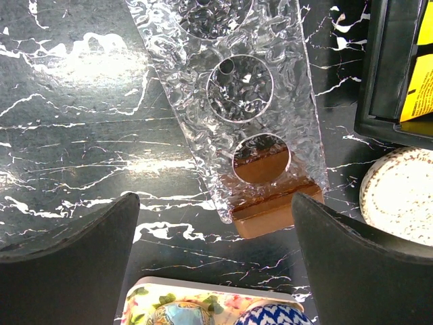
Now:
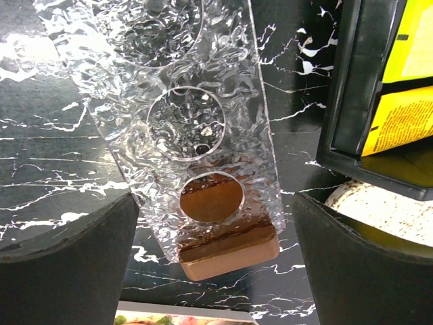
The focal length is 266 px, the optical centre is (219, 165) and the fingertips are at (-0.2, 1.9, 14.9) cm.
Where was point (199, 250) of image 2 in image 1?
[250, 209]
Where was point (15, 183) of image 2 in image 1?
[84, 164]
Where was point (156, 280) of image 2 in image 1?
[203, 258]
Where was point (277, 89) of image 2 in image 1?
[313, 65]
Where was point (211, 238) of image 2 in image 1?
[260, 199]
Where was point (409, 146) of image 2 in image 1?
out of view
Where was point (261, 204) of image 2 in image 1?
[306, 164]
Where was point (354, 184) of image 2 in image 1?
[394, 155]
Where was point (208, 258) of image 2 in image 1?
[259, 216]
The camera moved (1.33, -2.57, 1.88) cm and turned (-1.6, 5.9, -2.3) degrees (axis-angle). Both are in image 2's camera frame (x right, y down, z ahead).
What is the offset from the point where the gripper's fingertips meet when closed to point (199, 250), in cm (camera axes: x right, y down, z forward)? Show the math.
In image 1: (250, 209)
Lens distortion: small
Corrected for the turn = (250, 209) rotated by (1.6, -5.9, 2.3) degrees = (221, 202)
Shift in y = 202 - 250 = -48 px
Pixels from centre = 202 - 165 = 37 px
Depth = (focal length · move down - pixels from centre · move ahead) / shift = (266 · (-2.57) - 37 · 1.88) / (-48) = (-683.62 - 69.56) / (-48) = -753.18 / (-48) = 15.7 cm
Right of the camera = (x - centre x) · depth / focal length = (199 - 219) · 15.7 / 266 = -1.2 cm
Down from the camera = (y - centre y) · depth / focal length = (250 - 165) · 15.7 / 266 = 5.0 cm
Offset = (right, down, depth) - fingertips = (-1.2, 5.0, 15.7) - (-0.2, 1.9, 14.9) = (-1.0, 3.1, 0.8) cm
Between the fingers? no
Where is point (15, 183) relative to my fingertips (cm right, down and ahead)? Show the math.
In image 1: (84, 164)
Lens distortion: small
Corrected for the turn = (84, 164) rotated by (1.6, -5.9, 2.3) degrees = (48, 150)
Shift in x = 48 - 15 = 33 px
Pixels from centre = 48 - 219 = -171 px
Depth = (focal length · move right - pixels from centre · move ahead) / shift = (266 · 1.33 - (-171) · 1.88) / 33 = (353.78 - (-321.48)) / 33 = 675.26 / 33 = 20.5 cm
Right of the camera ≈ -16.0 cm
Down from the camera ≈ 1.4 cm
Offset = (right, down, depth) - fingertips = (-16.0, 1.4, 20.5) - (-0.2, 1.9, 14.9) = (-15.8, -0.5, 5.6) cm
Between the fingers? no
